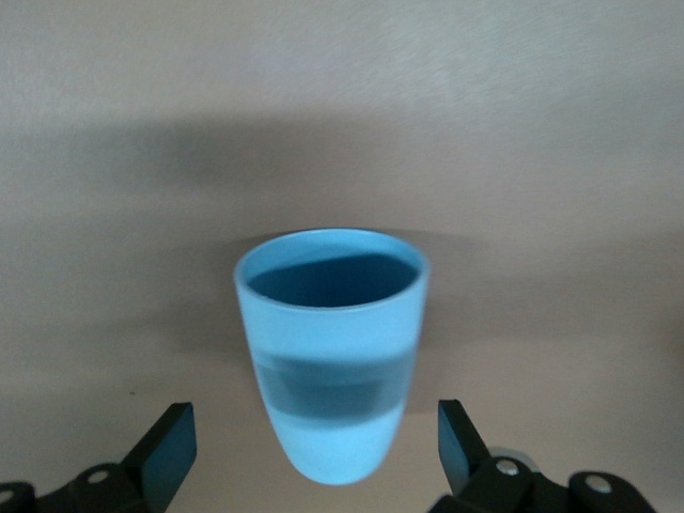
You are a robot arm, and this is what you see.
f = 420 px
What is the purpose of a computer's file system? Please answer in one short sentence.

A file system organises how data is stored and retrieved on a storage device.

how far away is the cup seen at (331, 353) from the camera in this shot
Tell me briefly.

The camera is 6.3 inches from the cup seen at (331, 353).

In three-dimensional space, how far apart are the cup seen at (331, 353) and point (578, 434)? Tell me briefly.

7.7 inches

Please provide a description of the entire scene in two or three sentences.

A light blue cup with a tapered body stands upright on a plain, greyish-beige surface. Two dark gripper fingers are visible at the lower left and lower right edges of the picture. Soft shadows fall across the surface and over the cup.

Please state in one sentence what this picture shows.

The picture shows a light blue cup on a plain surface, with the black fingers of a gripper visible in the lower corners.

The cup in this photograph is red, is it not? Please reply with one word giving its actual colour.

Blue.

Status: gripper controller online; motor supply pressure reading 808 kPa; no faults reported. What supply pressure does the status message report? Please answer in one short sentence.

The reported supply pressure is 808 kPa.

